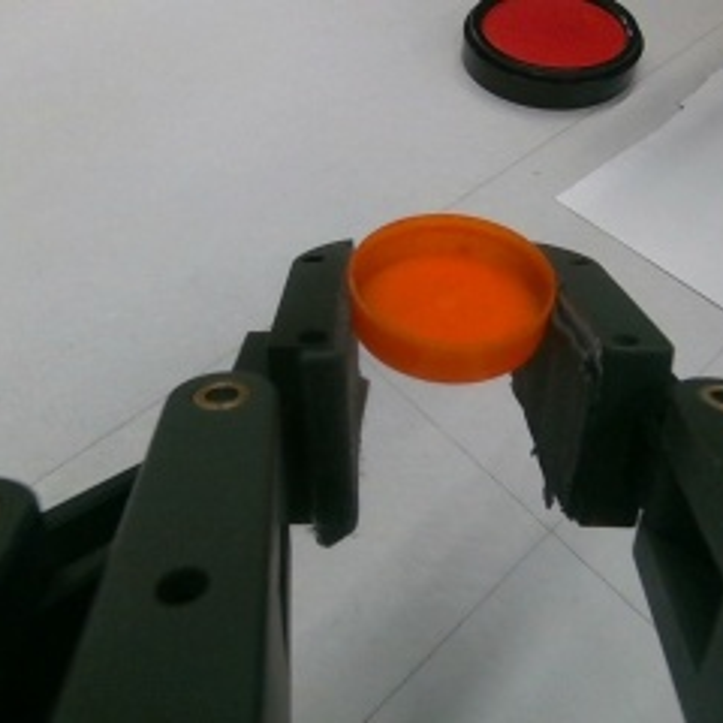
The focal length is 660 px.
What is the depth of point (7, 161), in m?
0.224
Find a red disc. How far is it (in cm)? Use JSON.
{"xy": [555, 34], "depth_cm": 25.0}
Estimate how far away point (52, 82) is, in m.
0.250
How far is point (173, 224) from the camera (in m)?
0.209
